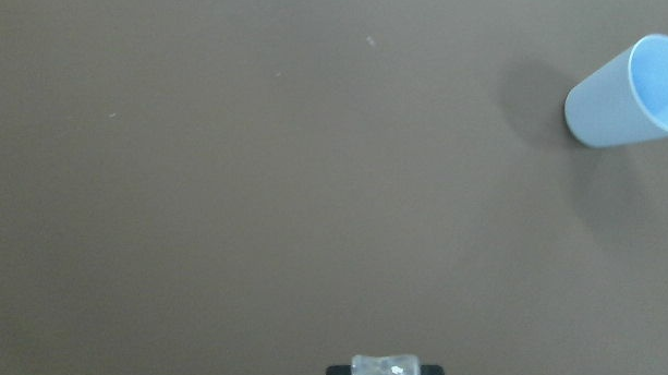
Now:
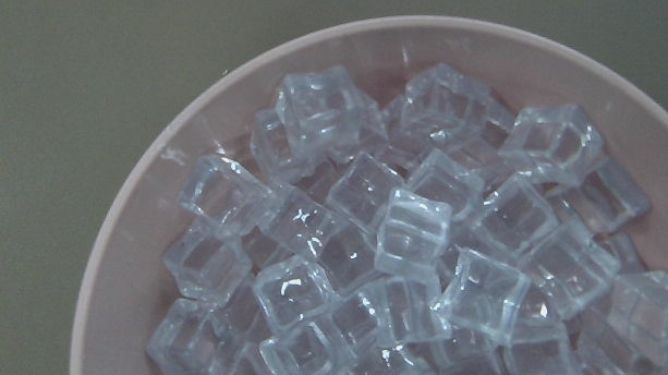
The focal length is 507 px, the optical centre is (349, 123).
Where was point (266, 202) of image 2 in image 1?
out of view
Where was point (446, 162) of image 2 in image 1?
out of view
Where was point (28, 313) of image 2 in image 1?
out of view
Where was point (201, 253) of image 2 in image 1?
out of view
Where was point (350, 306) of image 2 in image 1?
out of view
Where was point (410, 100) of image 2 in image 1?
out of view
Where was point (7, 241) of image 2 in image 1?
out of view
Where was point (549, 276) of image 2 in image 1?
out of view
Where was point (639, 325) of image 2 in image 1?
out of view
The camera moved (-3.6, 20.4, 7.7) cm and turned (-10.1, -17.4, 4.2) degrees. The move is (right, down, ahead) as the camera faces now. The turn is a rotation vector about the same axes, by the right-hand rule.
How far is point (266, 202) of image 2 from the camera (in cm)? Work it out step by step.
Same point in image 1: out of view, so can't triangulate
Estimated depth ~ 18.2 cm
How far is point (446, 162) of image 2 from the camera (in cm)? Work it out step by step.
Same point in image 1: out of view, so can't triangulate
Estimated depth ~ 18.5 cm
